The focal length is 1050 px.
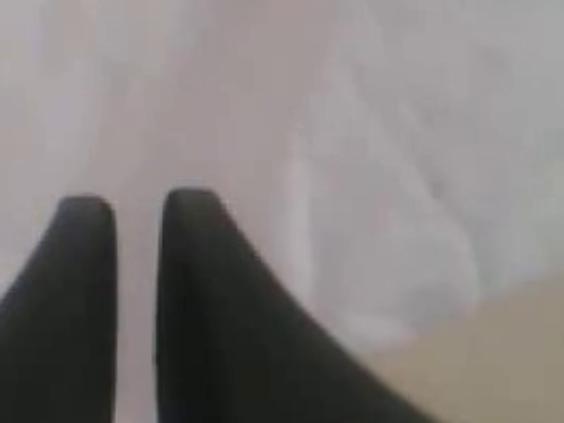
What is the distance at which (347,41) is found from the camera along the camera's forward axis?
0.594 ft

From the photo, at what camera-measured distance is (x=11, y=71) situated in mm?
173

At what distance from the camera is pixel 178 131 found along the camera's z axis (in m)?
0.182

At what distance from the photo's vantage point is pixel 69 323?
10.0 cm

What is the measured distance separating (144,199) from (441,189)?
0.053 meters

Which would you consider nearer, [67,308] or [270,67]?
[67,308]

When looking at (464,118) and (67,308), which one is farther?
(464,118)

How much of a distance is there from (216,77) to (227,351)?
3.70 inches

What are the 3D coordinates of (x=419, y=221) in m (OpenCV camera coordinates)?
(0.024, 0.001, 0.196)

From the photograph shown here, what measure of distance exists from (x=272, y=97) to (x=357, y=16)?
0.066 ft

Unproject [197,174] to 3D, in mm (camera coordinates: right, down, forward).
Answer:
(-15, -6, 185)

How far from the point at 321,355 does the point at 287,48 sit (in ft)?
0.313

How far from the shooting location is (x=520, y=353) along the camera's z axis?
8.30 inches

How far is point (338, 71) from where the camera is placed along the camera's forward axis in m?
0.183

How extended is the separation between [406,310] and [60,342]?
115 mm

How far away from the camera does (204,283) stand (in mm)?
105

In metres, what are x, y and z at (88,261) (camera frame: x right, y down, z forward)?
(-0.021, 0.006, 0.113)

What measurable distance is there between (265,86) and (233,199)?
0.84 inches

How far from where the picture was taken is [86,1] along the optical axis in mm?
171

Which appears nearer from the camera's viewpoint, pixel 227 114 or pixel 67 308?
pixel 67 308

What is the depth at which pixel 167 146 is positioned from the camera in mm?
182
